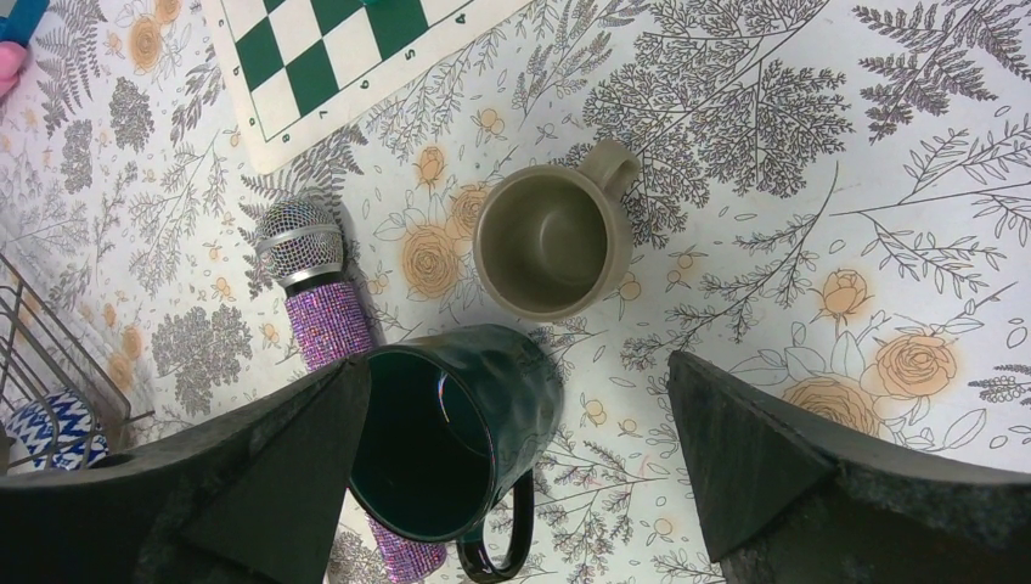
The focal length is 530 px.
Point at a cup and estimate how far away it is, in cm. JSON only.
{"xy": [555, 241], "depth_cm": 26.9}
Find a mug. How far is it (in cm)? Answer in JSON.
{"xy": [444, 450], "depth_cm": 29.6}
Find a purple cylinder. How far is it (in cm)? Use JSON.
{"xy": [317, 298], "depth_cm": 30.5}
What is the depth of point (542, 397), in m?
0.259
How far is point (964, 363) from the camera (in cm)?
20.8
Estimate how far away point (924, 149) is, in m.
0.205
